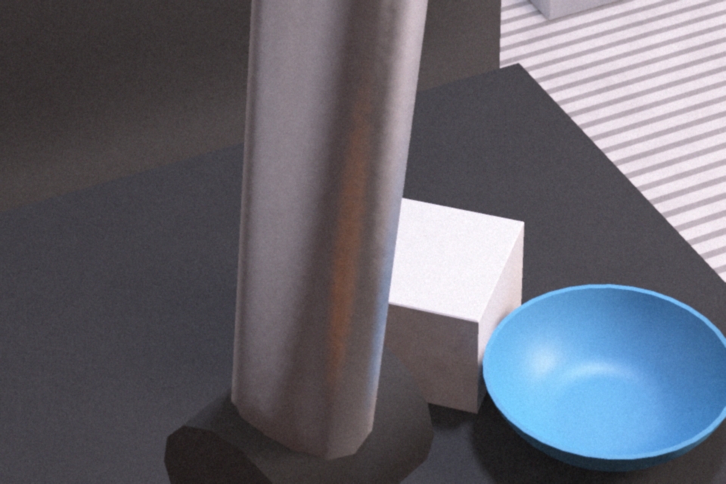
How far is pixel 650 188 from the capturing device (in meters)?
2.343

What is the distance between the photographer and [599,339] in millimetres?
1136

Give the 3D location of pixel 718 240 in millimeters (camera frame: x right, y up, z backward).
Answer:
(409, 2, -2266)

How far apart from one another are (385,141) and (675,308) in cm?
41.2

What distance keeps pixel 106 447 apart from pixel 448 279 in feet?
0.698

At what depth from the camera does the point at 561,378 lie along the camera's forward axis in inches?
44.34

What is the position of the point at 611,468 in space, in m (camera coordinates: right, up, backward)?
(0.131, -0.120, -1.040)

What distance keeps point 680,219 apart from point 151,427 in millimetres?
1290

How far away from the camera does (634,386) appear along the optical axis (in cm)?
112.1

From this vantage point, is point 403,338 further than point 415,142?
No

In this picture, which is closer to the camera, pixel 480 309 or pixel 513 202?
pixel 480 309

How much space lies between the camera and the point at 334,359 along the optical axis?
83.1cm

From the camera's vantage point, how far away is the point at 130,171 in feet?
4.436

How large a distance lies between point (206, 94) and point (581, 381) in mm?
365

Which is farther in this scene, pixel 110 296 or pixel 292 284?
pixel 110 296

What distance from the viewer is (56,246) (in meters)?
1.236

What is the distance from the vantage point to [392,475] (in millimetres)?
912
